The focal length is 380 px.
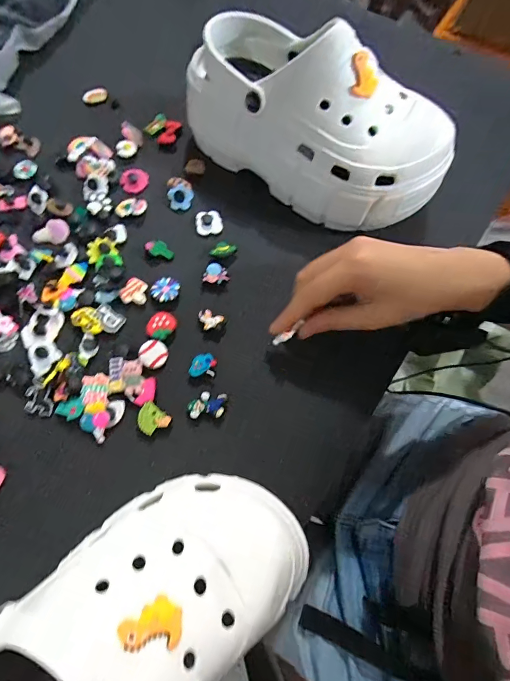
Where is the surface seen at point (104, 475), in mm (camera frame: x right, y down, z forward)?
(-119, 108, 284)

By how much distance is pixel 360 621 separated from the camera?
14.41 inches

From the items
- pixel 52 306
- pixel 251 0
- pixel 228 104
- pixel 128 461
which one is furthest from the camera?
pixel 251 0

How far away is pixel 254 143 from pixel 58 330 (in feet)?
0.812

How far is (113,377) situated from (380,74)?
323 mm

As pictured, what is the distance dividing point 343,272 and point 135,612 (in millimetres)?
249

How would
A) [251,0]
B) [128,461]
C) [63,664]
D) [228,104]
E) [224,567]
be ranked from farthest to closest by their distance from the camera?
[251,0], [228,104], [128,461], [224,567], [63,664]

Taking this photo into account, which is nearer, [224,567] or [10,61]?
[224,567]

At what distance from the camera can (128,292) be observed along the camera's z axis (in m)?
0.347

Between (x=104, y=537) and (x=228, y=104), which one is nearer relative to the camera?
(x=104, y=537)

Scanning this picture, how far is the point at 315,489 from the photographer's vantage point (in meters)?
0.438

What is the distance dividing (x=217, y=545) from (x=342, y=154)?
312mm

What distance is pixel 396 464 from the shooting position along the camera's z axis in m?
0.442

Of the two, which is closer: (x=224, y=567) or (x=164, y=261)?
(x=224, y=567)

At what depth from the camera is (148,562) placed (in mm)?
196

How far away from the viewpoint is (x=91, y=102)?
461mm

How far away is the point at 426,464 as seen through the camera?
410 mm

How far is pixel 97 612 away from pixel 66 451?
14.4 cm

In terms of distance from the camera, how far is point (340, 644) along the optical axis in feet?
1.215

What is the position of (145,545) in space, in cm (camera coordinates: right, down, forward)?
(-6.3, 11.8, 20.3)

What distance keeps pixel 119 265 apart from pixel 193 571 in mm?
272

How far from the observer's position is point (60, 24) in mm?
495

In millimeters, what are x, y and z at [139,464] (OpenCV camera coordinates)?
(-95, 102, 294)
